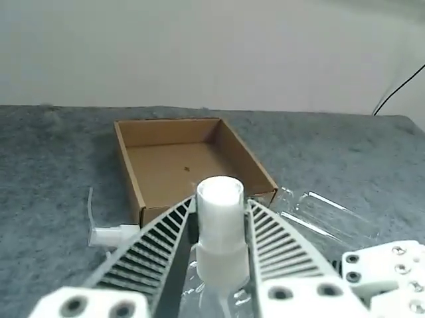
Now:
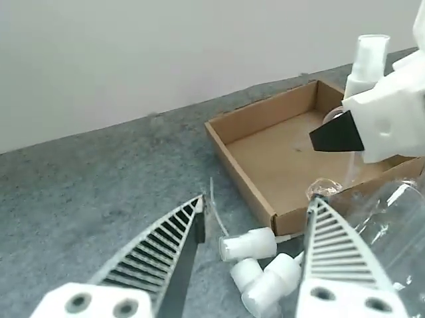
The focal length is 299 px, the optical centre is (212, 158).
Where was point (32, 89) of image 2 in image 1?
out of view
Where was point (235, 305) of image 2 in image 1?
hidden
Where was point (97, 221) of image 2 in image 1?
out of view
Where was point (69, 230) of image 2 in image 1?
out of view
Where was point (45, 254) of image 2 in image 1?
out of view
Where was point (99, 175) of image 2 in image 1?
out of view
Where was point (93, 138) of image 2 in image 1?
out of view
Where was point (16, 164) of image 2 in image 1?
out of view
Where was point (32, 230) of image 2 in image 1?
out of view
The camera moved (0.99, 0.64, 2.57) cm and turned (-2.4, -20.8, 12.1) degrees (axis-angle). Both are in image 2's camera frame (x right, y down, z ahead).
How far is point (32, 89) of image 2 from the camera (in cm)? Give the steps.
Match in image 1: out of view, so can't triangulate
Estimated depth ~ 42.2 cm
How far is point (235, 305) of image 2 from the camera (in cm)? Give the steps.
Match in image 1: hidden, so can't triangulate
Estimated depth ~ 22.4 cm
